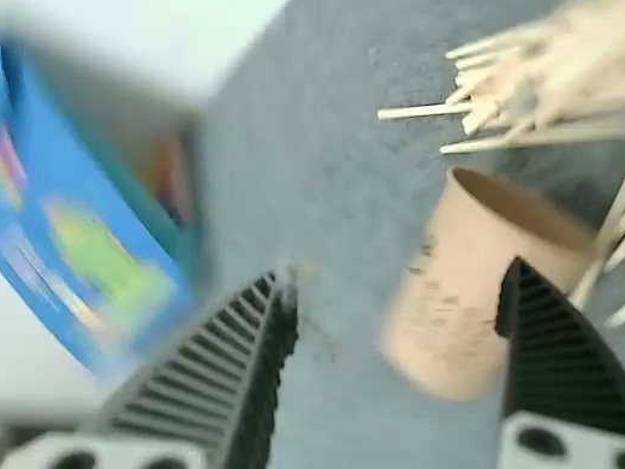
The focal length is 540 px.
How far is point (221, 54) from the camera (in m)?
0.529
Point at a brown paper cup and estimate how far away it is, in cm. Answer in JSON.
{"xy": [442, 342], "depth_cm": 23.2}
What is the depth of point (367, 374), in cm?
32.8
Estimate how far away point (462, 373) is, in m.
0.234
